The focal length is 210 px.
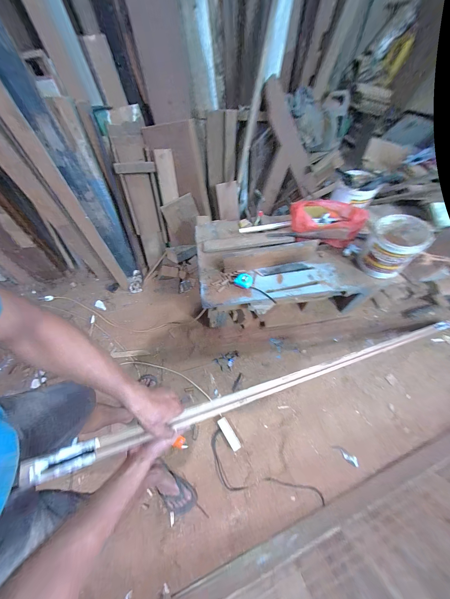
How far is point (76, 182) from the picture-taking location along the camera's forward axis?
1081 mm

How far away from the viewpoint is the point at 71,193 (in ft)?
3.630

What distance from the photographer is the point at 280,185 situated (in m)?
1.435

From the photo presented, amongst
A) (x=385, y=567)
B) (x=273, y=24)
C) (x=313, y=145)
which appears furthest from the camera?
(x=313, y=145)

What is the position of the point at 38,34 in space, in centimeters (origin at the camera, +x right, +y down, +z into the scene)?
(-74.3, -105.5, 82.2)

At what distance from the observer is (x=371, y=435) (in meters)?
1.130

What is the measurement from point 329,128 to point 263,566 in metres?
2.279

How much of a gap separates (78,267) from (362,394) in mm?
2099

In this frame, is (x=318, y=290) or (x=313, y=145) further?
(x=313, y=145)

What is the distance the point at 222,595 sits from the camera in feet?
2.581

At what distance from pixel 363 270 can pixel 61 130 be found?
1533mm

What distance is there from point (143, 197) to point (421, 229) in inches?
54.33

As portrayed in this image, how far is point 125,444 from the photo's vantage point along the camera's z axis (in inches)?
17.18

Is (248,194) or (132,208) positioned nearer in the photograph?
(132,208)

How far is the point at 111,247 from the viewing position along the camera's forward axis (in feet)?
4.510

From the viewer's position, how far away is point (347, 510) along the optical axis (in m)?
0.931

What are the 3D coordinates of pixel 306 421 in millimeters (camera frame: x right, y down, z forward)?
(431, 650, 1098)

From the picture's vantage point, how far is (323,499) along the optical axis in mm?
980

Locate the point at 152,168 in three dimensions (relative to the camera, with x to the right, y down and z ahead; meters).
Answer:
(-0.384, -0.693, 1.092)

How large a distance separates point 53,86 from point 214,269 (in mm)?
1102

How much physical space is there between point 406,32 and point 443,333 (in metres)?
1.854

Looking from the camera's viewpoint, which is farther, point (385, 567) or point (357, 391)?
point (357, 391)

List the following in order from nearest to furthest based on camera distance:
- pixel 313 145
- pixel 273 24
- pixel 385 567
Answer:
pixel 385 567 → pixel 273 24 → pixel 313 145
